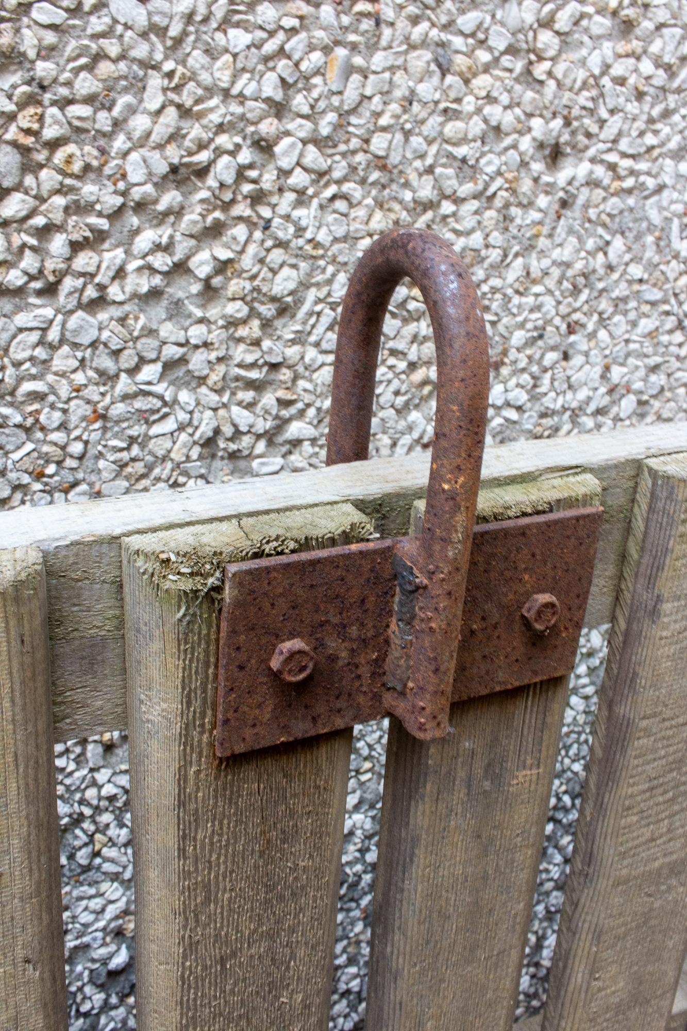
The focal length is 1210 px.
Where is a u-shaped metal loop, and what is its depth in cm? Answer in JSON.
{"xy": [451, 455], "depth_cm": 41.7}
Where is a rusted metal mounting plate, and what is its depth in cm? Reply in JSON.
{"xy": [361, 626], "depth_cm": 45.3}
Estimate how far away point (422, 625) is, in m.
0.439
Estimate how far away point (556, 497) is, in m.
0.505
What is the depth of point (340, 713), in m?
0.462
